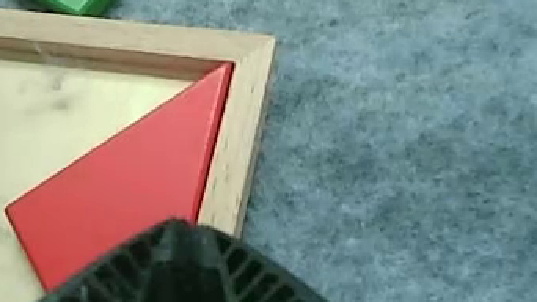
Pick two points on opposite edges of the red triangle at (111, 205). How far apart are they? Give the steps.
Physical size ≈ 5.3 cm
Endpoints: (29, 260), (216, 137)
Apparent size = √((216 − 29)² + (260 − 137)²) = 224 px
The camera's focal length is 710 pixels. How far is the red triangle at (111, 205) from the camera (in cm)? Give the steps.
Distance from the camera = focal length × physical size / apparent size = 710 × 5.3 / 224 = 16.8 cm
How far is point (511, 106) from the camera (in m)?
0.17
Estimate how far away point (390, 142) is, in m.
0.18
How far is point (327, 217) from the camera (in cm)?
17.1
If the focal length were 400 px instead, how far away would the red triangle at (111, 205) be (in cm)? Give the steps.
Distance from the camera = focal length × physical size / apparent size = 400 × 5.3 / 224 = 9.5 cm
